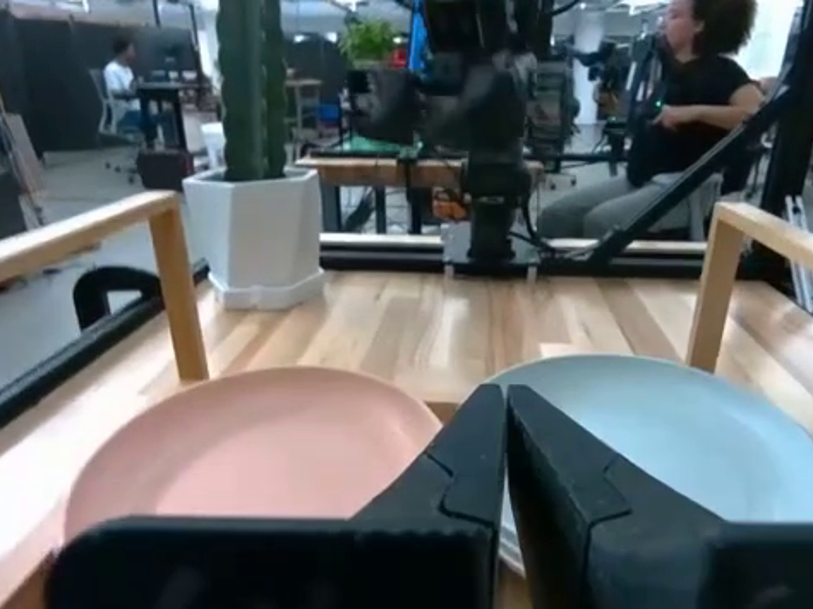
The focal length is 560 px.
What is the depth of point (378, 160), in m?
1.651
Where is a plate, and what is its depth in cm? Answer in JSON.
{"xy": [697, 429], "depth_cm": 35.1}
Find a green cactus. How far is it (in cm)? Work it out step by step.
Position in the image: (251, 31)
Edge pixels: (221, 91), (283, 88)
Apparent size = √((283 - 221)² + (91 - 88)²) = 62 px
Real size ≈ 6.2 cm
Depth = focal length × real size / apparent size = 560 × 6.2 / 62 = 56.0 cm
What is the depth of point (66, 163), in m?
4.439
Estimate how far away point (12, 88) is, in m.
3.972
